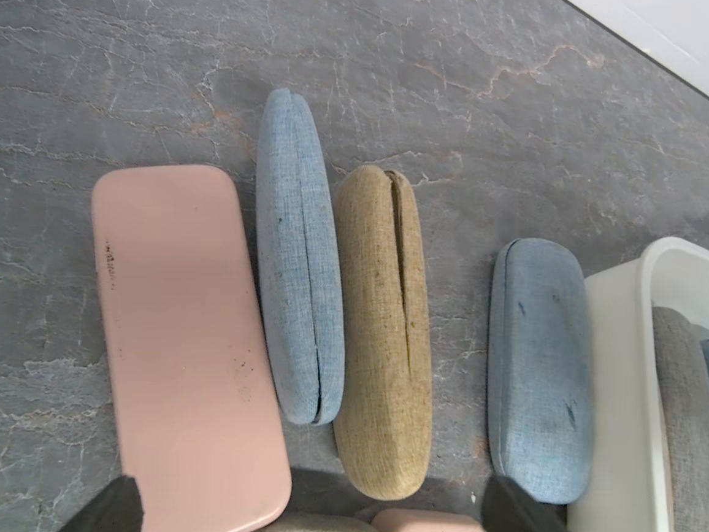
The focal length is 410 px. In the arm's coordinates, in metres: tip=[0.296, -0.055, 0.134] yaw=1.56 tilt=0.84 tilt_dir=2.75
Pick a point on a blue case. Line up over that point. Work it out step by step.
Blue case: at (541, 343)
Spot straight below the gripper: (230, 443)
Gap right in the picture ≈ 0.198 m
Gap up in the picture ≈ 0.046 m
Picture right, in the arm's axes = (cos(yaw), sin(yaw)) = (cos(1.56), sin(1.56)) = (0.011, 1.000)
Picture up, in the arm's axes = (-sin(yaw), cos(yaw)) = (-1.000, 0.011)
Move = gap right · picture right + gap up · picture up = 0.198 · (0.011, 1.000) + 0.046 · (-1.000, 0.011) = (-0.044, 0.199) m
New position = tip + move = (0.296, -0.055) + (-0.044, 0.199) = (0.252, 0.144) m
Distance to move = √((-0.044)² + 0.199²) = 0.204 m
Lined up to begin with (within 0.02 m)? 0.204 ≥ 0.02, so no
